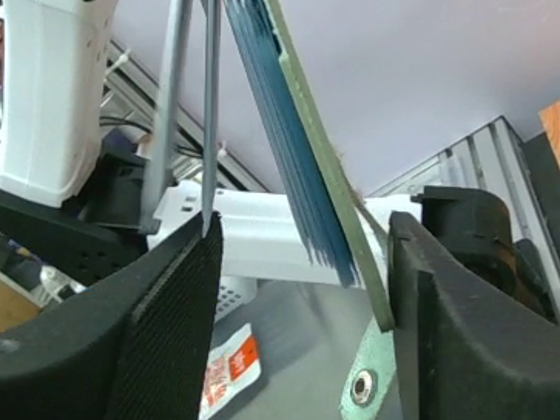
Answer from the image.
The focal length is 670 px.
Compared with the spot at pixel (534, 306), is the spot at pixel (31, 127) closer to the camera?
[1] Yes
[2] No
1
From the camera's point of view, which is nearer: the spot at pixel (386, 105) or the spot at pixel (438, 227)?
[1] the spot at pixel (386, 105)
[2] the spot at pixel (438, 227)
2
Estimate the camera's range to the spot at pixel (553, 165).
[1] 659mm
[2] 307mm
1
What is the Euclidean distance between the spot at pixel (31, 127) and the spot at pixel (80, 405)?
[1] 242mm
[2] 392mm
2
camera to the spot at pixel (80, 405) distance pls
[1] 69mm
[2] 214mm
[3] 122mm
1
